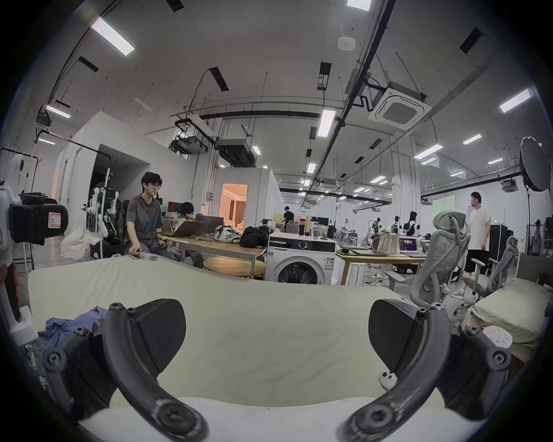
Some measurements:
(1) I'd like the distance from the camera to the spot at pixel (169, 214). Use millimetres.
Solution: 4079 millimetres
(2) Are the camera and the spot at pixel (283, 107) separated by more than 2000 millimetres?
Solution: yes
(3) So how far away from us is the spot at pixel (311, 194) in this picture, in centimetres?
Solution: 833.2 centimetres
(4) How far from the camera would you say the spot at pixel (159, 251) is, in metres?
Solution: 1.416 metres
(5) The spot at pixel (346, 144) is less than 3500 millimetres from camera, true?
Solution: no
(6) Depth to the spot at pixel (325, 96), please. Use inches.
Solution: 168.1 inches
